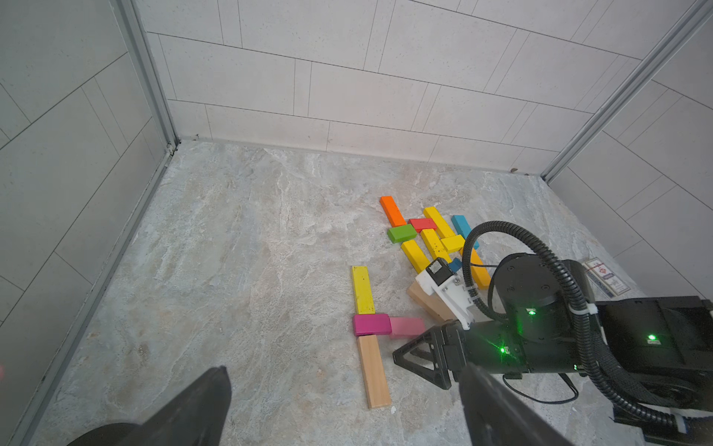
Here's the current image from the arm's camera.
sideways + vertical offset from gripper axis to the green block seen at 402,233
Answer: It's 4.6 inches right and 5.8 inches down.
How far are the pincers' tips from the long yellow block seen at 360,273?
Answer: Roughly 13.8 inches.
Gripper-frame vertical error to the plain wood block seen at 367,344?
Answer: You'd move 8.5 inches down.
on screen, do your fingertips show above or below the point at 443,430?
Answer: The fingertips appear above the point at 443,430 in the camera image.
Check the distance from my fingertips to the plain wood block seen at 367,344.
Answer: approx 11.6 inches
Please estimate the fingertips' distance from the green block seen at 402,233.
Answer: 17.4 inches in a straight line.
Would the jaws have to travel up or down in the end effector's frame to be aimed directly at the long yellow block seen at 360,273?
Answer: It's down.
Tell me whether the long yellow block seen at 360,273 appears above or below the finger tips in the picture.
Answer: In the picture, the long yellow block seen at 360,273 is above the finger tips.
